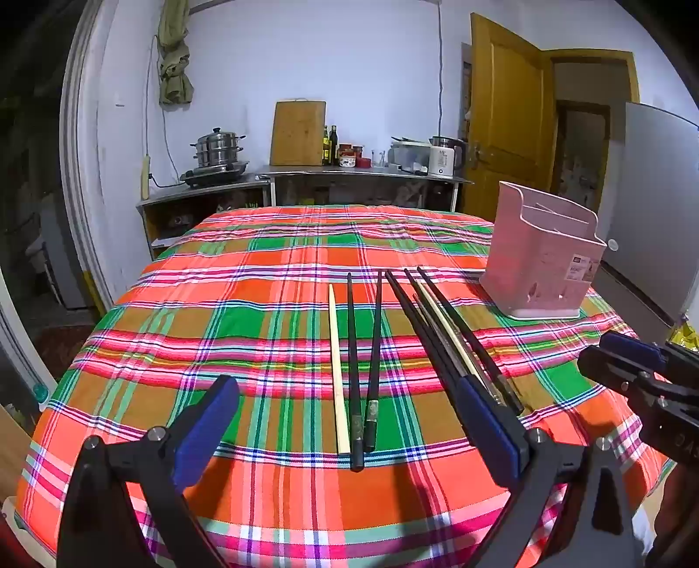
Query: the depth at the point at [479, 172]? In meters, please.
Result: About 1.362 m
Query: If I drew a straight line from the pink utensil basket at [541, 258] to the plaid tablecloth at [245, 306], how long would it be? In meters, please.
Result: About 0.311 m
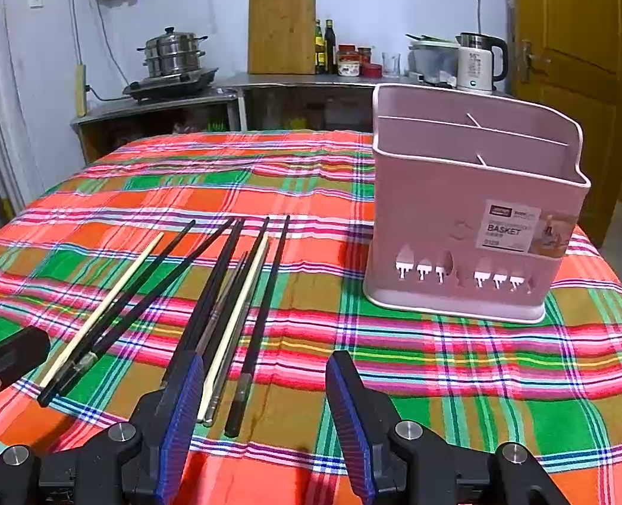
Query: the depth at the pink utensil basket at [460, 210]? In meters, please.
Result: About 0.205 m
Query: If I drew a straight line from the point at [373, 421] to the point at [126, 340], how long would it be? In meters, please.
Result: About 0.202 m
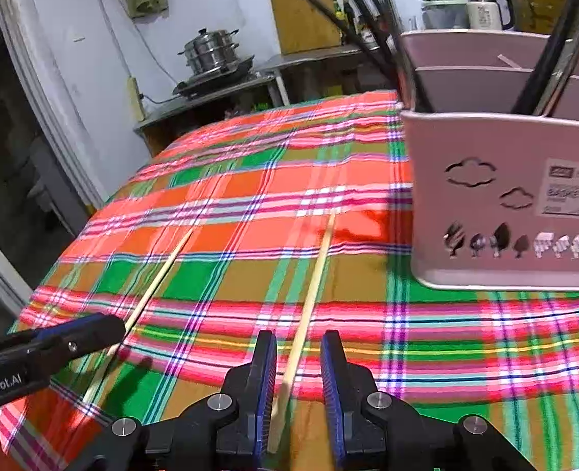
Query: the depth at the basket at [513, 204]? In meters, please.
Result: About 0.127 m
Query: If I drew a straight line from the point at [209, 212] to the basket at [513, 204], how long would it be? In meters, please.
Result: About 0.280 m
